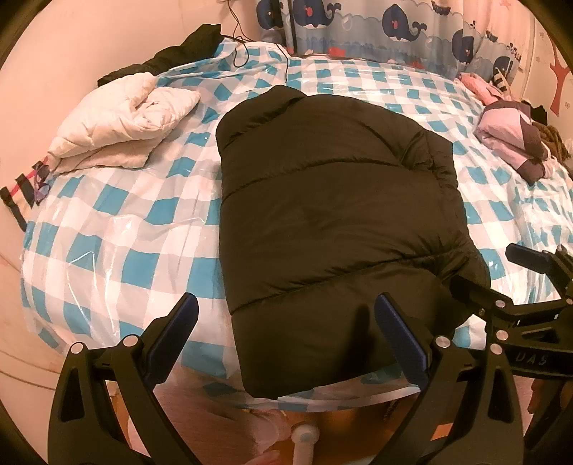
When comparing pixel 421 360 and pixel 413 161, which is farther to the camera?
pixel 413 161

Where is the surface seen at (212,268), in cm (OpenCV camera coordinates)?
(-9.6, 4.7, 28.2)

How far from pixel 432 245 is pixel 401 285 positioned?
51 mm

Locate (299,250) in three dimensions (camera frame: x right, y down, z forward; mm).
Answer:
(10, 12, 151)

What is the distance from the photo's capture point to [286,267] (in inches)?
5.85

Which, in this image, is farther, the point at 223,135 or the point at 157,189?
the point at 157,189

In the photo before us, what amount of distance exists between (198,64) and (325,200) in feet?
2.240

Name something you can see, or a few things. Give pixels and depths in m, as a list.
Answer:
- black puffer jacket [330,222]: 0.155 m
- bed [107,229]: 0.277 m
- folded white quilted coat [118,122]: 0.268 m

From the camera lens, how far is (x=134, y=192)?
336mm

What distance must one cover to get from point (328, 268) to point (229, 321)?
16.2 centimetres

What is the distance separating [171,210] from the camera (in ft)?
1.115

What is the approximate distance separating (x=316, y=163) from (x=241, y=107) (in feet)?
0.565

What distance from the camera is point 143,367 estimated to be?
2.16 inches

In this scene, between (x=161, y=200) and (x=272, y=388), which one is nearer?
(x=272, y=388)

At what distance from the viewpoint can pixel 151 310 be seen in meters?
0.242

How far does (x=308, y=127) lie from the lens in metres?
0.222

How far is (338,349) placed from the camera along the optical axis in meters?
0.122

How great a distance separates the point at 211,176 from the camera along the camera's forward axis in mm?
391
